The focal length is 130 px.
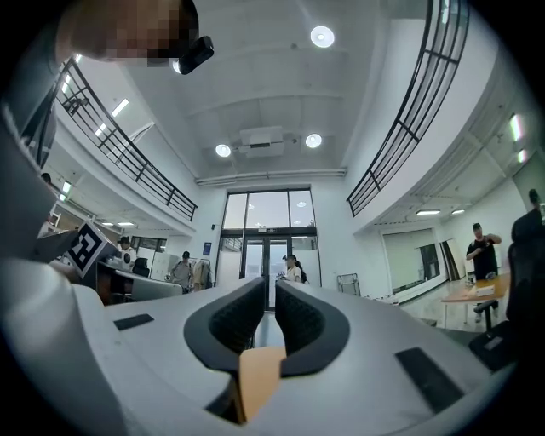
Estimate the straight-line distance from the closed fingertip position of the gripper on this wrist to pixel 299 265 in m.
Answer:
2.351

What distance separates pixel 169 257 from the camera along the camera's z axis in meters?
3.571

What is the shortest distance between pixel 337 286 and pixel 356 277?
606 millimetres

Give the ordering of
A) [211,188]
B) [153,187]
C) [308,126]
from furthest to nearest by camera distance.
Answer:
[211,188], [308,126], [153,187]

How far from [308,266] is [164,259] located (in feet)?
15.585

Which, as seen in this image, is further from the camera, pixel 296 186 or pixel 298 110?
pixel 296 186

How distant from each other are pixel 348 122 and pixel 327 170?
176.3 centimetres

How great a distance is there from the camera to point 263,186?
15.796 ft

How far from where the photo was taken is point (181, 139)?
361.3 centimetres

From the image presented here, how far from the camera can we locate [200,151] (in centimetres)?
464.6

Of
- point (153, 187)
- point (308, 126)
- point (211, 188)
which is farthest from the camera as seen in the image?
point (211, 188)

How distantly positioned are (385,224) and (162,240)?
8693 mm

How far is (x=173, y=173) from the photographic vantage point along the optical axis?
3.569 m

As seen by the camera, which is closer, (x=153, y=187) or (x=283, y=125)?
(x=153, y=187)

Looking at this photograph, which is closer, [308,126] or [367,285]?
[367,285]

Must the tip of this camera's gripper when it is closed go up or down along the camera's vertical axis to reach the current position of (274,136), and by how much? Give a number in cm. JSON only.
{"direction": "up", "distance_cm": 253.4}

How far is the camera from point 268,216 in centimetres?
452.1

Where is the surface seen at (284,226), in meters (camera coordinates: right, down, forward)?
(0.556, 0.347, 4.291)

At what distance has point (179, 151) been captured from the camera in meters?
3.632

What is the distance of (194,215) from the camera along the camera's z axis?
4608mm

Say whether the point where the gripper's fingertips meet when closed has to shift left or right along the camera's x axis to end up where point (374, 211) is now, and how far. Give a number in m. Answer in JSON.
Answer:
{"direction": "right", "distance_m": 2.510}

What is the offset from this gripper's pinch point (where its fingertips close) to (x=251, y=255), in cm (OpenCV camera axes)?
(-52.8, 120.9, 390.8)

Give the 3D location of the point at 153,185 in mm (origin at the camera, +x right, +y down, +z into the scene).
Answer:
(-3213, -884, 2851)

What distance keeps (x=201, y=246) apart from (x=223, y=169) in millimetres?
3305

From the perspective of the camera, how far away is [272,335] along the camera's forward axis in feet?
6.035

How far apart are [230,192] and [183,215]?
6.607ft

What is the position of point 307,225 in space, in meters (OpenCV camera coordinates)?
(1.333, 0.290, 4.222)
